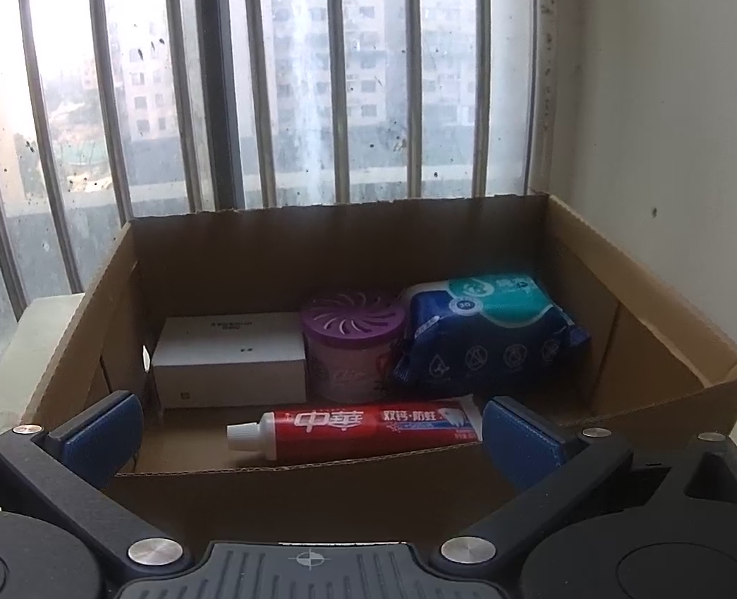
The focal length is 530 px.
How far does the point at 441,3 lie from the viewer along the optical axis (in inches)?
29.86

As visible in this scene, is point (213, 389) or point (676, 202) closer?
point (213, 389)

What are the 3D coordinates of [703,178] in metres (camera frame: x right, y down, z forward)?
(0.507, -0.168, 0.663)

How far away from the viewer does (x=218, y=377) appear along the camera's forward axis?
1.020 ft

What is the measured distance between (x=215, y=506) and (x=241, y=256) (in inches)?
8.76

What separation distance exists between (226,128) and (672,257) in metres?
0.735

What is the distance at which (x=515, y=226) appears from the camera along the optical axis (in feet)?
1.212

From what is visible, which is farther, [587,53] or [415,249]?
[587,53]

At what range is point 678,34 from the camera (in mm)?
641

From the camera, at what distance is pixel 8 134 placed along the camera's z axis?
0.641m

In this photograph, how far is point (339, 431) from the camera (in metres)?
0.262

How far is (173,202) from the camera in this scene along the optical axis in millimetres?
775

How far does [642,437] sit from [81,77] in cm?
79.3

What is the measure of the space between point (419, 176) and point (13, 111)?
2.207ft

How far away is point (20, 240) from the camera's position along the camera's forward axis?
718 millimetres

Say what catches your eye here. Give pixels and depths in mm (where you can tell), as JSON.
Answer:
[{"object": "purple-lidded air freshener tub", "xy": [354, 351], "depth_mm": 311}, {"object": "red toothpaste tube", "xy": [361, 433], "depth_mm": 263}, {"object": "open cardboard box", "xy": [657, 326], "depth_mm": 240}, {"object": "white carton", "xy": [230, 359]}, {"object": "blue-green wipes pack", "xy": [488, 336], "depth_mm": 308}]

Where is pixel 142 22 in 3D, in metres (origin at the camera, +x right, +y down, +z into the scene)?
(-0.318, -0.397, 0.636)

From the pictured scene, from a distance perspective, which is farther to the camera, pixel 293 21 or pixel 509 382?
pixel 293 21
